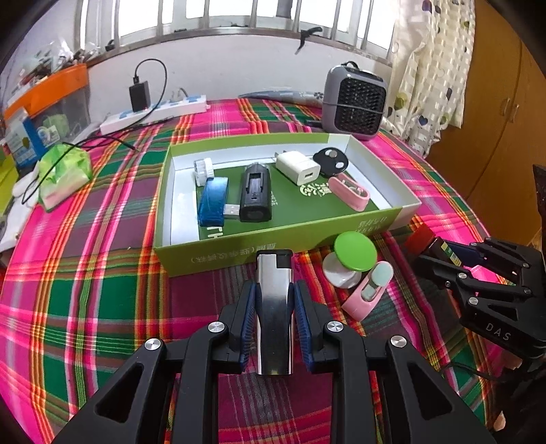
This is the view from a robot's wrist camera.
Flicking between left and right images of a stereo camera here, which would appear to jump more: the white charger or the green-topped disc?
the green-topped disc
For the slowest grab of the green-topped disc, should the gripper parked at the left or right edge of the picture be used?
left
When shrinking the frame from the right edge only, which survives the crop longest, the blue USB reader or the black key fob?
the blue USB reader
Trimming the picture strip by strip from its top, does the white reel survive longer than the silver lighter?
no
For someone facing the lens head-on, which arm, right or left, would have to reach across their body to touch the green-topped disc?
right
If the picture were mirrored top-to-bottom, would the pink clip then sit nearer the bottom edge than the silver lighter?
yes
